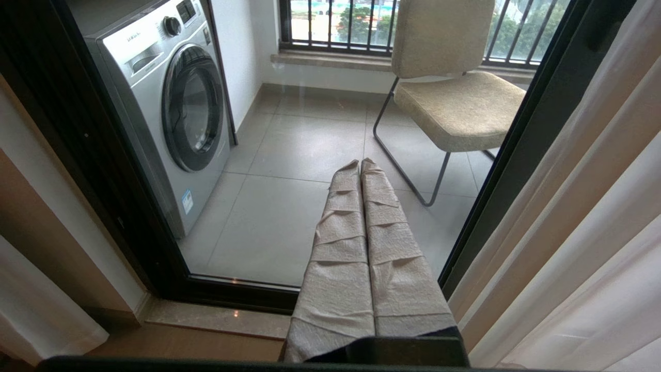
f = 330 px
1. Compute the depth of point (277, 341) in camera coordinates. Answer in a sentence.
The depth at point (277, 341) is 42.1 inches.
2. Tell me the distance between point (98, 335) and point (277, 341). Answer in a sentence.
The segment joining point (98, 335) and point (277, 341) has a length of 22.2 inches.
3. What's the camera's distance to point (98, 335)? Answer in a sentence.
Seen from the camera, point (98, 335) lies at a depth of 41.1 inches.
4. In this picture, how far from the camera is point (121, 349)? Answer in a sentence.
The distance from the camera to point (121, 349) comes out to 41.2 inches.
